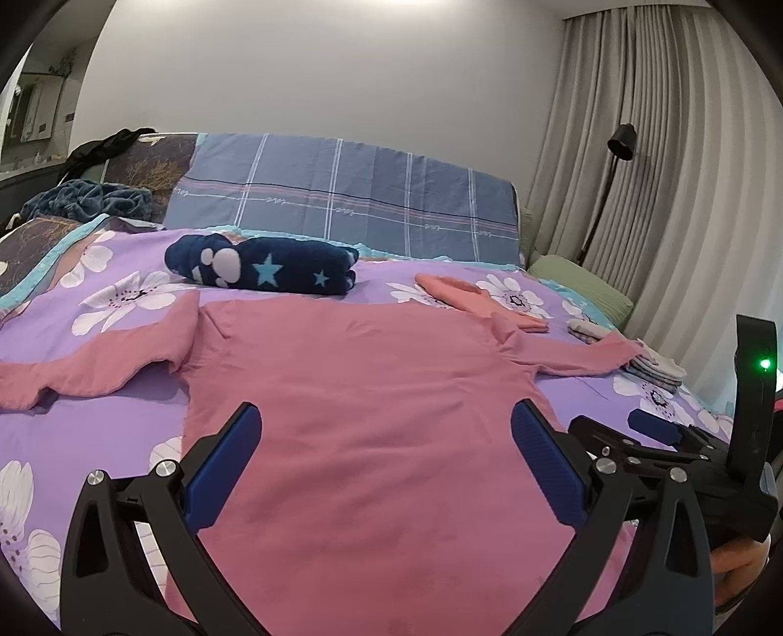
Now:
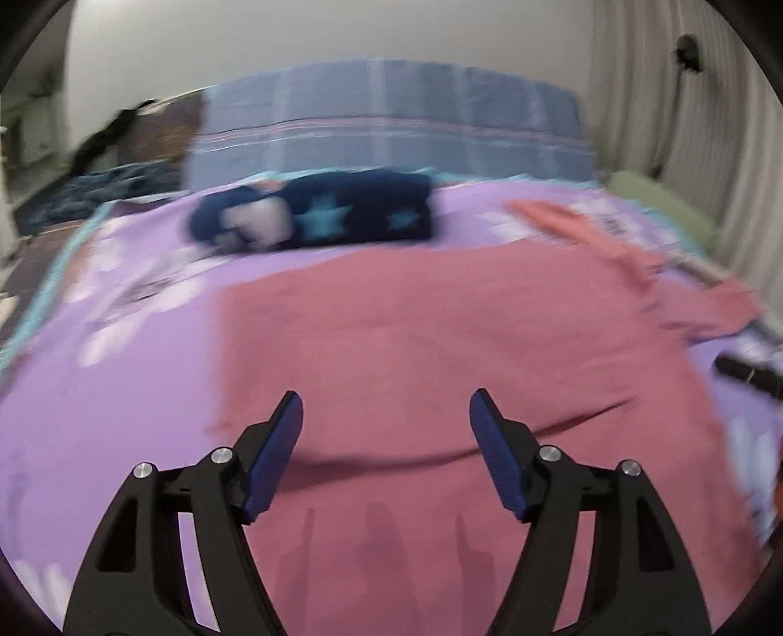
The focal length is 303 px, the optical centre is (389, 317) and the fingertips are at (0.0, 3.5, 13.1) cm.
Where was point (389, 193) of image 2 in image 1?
[316, 261]
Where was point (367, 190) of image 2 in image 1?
[299, 256]
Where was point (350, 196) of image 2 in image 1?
[284, 259]
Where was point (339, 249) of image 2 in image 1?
[273, 293]
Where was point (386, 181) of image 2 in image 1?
[318, 250]
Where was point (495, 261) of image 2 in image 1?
[383, 313]
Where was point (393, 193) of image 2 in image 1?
[320, 260]
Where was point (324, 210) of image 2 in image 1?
[264, 264]
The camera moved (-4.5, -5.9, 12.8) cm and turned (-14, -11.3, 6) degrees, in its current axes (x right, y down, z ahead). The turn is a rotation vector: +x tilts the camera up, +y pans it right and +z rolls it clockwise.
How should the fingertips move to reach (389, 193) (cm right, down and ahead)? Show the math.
In image 1: (316, 261)
Lens distortion: too large to triangulate
Estimated depth ≈ 31.8 cm
Right of the camera ≈ 0.1 cm
Down from the camera ≈ -13.8 cm
Offset = (right, down, depth) - fingertips = (0.1, -13.8, 31.8) - (0.0, 3.5, 13.1) = (0.1, -17.3, 18.7) cm
Between the fingers? no
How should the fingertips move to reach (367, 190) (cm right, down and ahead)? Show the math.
In image 1: (299, 256)
Lens distortion: too large to triangulate
Estimated depth ≈ 32.0 cm
Right of the camera ≈ -2.4 cm
Down from the camera ≈ -14.4 cm
Offset = (right, down, depth) - fingertips = (-2.4, -14.4, 32.0) - (0.0, 3.5, 13.1) = (-2.4, -17.9, 18.9) cm
Between the fingers? no
